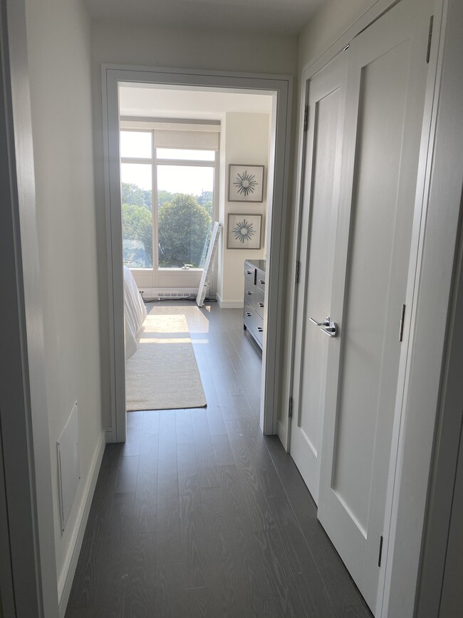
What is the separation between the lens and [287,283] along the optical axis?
2.86 meters

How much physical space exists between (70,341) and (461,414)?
1442 mm

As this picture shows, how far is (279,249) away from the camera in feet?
9.32

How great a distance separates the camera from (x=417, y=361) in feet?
4.36

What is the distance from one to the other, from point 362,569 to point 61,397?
4.36ft

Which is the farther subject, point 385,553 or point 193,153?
point 193,153

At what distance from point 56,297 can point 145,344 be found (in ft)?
11.0

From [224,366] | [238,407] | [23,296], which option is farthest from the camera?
[224,366]

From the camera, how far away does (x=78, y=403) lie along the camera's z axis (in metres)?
2.09

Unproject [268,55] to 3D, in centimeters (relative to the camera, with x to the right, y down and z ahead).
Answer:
(21, -145, 263)

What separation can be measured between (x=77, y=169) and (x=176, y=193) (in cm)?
532

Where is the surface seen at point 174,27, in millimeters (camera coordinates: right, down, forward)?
(-308, -1531, 2508)

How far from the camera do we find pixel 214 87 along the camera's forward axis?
2.62 meters

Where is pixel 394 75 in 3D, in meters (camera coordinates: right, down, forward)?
(0.54, -0.77, 1.53)

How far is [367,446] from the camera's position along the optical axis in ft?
5.77

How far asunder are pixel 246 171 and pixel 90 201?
4.56m

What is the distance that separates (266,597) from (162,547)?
0.51m

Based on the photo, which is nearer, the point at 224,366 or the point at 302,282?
the point at 302,282

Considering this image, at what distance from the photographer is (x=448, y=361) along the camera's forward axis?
1199 millimetres

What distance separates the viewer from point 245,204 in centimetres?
677

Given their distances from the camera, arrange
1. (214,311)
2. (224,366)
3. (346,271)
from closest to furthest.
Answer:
(346,271), (224,366), (214,311)

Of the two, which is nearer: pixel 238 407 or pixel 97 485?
pixel 97 485

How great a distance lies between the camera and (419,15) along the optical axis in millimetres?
1371
